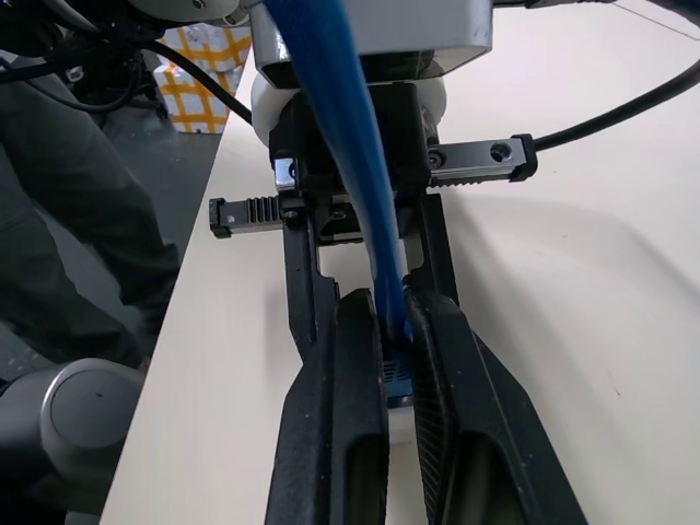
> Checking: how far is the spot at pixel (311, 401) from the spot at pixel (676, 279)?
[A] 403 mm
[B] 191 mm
B
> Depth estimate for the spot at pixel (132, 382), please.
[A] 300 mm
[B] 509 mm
A
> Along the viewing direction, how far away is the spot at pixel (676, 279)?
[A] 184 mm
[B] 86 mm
A
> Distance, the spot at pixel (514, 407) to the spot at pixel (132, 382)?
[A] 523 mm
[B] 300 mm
B
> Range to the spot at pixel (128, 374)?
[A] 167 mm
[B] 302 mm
B
